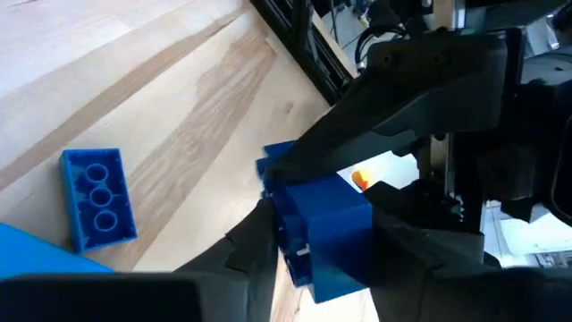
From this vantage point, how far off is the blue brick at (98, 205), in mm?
About 180 millimetres

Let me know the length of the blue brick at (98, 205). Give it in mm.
About 62 millimetres

